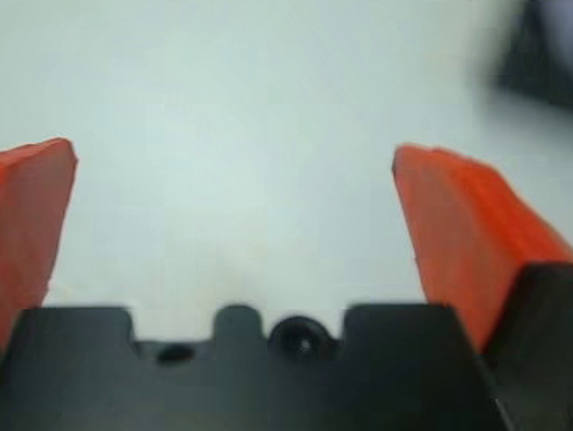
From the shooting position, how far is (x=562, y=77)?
18.4 cm

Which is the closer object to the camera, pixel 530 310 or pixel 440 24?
pixel 530 310

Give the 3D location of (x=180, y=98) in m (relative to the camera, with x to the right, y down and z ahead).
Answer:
(-0.044, -0.049, 0.195)

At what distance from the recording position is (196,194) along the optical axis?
0.175m

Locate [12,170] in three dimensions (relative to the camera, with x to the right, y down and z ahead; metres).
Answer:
(-0.052, -0.008, 0.087)

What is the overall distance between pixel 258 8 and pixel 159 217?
11.3 cm

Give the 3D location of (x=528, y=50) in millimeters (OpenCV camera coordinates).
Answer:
(87, -60, 182)

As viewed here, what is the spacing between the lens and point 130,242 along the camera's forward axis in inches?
6.51

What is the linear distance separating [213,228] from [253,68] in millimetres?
77

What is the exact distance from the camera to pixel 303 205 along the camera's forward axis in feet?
0.571

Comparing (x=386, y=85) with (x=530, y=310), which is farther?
(x=386, y=85)

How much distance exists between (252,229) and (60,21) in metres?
0.139

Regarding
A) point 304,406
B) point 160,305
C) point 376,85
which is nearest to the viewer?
point 304,406

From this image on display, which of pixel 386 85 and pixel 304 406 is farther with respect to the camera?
pixel 386 85

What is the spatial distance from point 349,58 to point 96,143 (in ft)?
0.366

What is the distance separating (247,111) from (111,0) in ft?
0.308

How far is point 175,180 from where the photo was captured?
0.583 feet

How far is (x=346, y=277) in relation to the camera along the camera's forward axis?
16.2cm

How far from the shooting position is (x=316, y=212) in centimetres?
17.3

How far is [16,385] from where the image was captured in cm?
4.9

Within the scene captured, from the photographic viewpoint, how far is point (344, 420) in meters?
0.050

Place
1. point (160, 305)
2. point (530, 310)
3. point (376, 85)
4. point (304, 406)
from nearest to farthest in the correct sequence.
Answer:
point (304, 406), point (530, 310), point (160, 305), point (376, 85)
